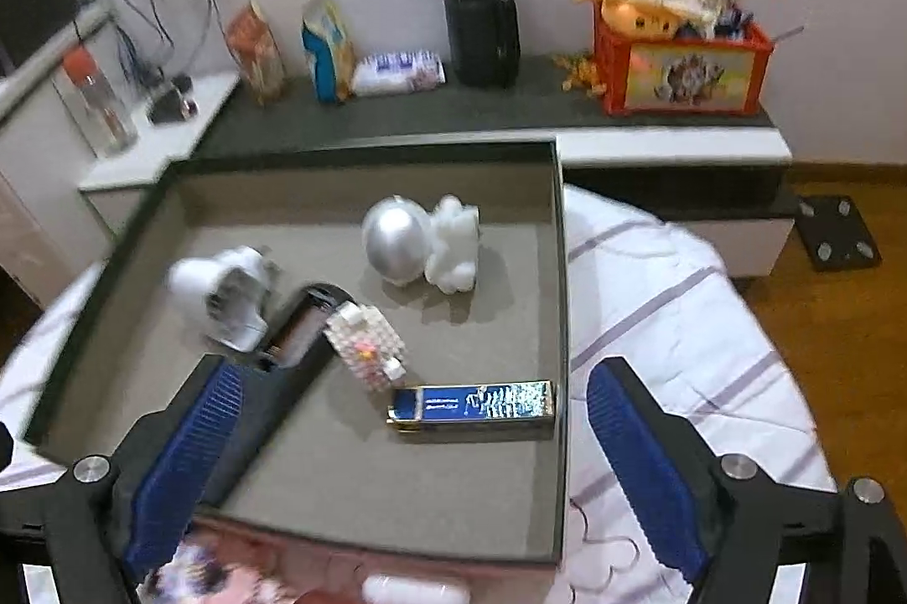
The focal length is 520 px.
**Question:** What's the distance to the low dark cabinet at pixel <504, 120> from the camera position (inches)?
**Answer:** around 36.4in

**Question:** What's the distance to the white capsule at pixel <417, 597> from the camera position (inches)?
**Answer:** around 6.3in

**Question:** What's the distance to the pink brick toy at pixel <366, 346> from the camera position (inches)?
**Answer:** around 9.1in

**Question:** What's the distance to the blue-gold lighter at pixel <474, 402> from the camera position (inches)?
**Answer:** around 9.3in

